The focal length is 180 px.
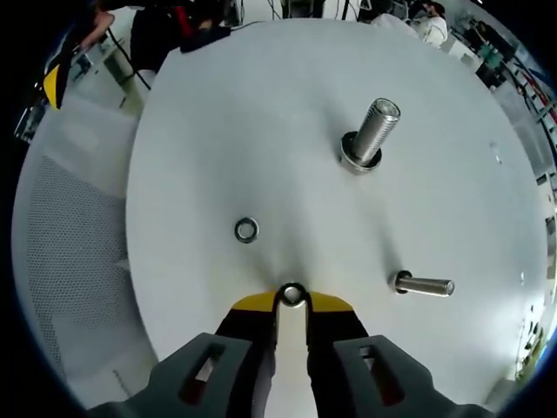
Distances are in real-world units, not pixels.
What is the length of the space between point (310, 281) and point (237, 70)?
0.26 meters

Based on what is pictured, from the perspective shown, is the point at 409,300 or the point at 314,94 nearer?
the point at 409,300

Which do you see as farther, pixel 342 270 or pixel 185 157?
pixel 185 157

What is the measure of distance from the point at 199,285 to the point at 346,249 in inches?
4.48

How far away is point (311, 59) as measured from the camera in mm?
188

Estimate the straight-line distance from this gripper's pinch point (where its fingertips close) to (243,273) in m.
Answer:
0.04

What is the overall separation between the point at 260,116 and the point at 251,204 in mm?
89

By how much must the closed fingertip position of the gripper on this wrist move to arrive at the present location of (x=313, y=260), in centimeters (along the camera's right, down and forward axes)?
(1.6, -2.8, 0.1)

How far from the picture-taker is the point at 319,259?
4.99 inches

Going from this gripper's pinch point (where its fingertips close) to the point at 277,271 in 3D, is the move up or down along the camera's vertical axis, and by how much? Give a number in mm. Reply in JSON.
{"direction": "up", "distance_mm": 21}

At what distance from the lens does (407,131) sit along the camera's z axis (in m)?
0.15

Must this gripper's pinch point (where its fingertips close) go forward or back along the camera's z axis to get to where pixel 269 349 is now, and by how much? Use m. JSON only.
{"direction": "back", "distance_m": 0.066}

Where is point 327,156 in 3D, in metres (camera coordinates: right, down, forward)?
(0.036, -0.048, 0.147)

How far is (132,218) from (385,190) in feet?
0.78

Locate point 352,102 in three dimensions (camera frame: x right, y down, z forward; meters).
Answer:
(0.073, -0.119, 0.164)

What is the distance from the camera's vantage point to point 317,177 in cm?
14.2

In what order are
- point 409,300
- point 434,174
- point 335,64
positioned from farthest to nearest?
point 335,64
point 434,174
point 409,300

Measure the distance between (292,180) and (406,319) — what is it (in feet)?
0.50

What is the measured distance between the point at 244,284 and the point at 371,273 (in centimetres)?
9.3

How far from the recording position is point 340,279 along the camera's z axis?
0.401 ft

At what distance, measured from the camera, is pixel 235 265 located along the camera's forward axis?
0.417 feet

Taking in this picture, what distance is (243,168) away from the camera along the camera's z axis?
146 millimetres

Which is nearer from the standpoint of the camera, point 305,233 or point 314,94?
point 305,233

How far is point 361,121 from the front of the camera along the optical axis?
157 millimetres

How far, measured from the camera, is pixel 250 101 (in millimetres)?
167

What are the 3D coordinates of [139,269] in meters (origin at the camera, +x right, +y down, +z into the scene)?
(-0.134, 0.052, 0.127)

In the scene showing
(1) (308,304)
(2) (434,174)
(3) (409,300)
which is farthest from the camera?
(2) (434,174)
